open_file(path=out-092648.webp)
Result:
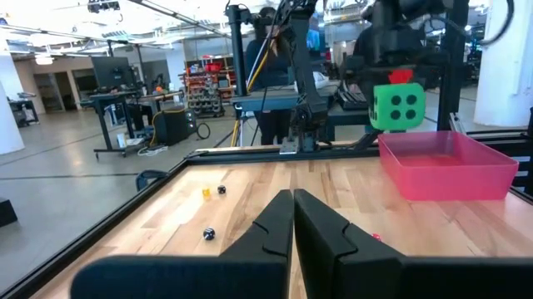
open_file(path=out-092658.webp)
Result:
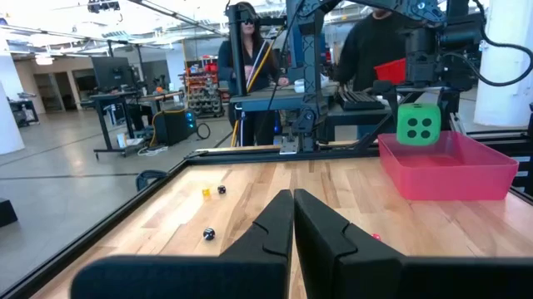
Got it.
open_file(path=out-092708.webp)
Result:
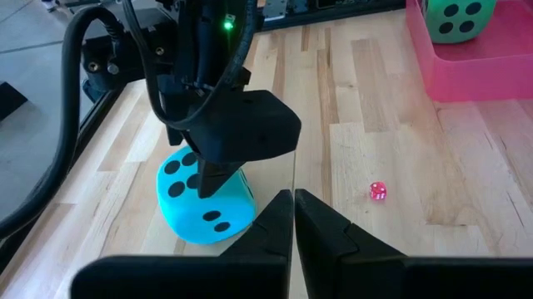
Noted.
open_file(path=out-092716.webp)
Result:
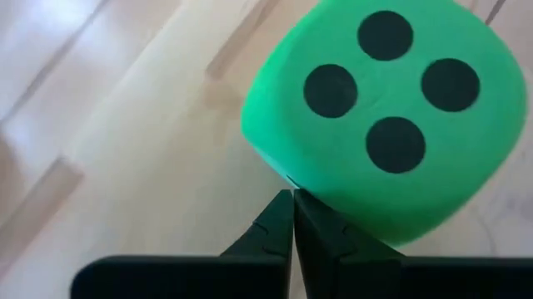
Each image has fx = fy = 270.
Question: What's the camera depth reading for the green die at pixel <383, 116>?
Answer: 8.2 cm.

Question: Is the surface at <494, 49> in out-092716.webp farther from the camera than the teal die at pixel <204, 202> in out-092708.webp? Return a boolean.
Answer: False

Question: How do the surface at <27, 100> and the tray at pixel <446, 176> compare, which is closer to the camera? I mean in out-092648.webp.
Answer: The tray at pixel <446, 176>.

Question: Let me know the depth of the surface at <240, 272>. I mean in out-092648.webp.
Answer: 3.4 cm.

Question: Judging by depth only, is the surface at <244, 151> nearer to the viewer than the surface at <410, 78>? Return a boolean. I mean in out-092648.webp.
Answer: False

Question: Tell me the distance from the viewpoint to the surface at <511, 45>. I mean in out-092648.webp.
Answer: 315.0 cm.

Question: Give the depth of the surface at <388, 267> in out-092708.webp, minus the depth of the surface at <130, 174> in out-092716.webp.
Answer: -12.5 cm.

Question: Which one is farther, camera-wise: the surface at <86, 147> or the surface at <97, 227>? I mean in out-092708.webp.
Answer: The surface at <86, 147>.

